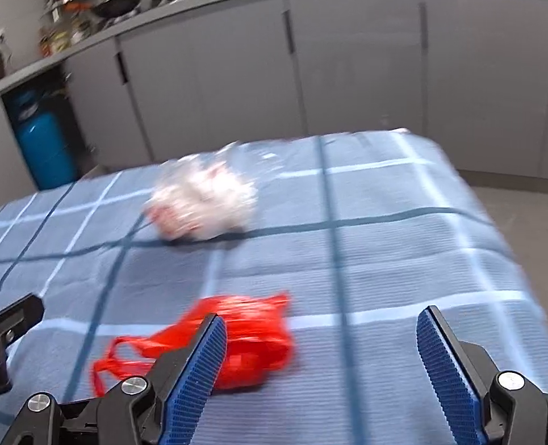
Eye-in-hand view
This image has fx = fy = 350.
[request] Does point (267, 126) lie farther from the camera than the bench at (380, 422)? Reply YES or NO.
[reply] YES
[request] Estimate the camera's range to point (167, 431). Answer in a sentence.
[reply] The camera sees point (167, 431) at a depth of 66 mm.
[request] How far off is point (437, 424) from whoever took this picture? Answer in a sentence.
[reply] From the lens, point (437, 424) is about 150 mm away.
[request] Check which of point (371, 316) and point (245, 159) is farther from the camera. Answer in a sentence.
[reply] Of point (371, 316) and point (245, 159), the one farther from the camera is point (245, 159).
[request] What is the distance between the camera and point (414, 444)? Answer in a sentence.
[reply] The depth of point (414, 444) is 145 mm.
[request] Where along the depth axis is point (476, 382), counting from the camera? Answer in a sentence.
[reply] Relative to the camera, point (476, 382) sits at a depth of 68 mm.
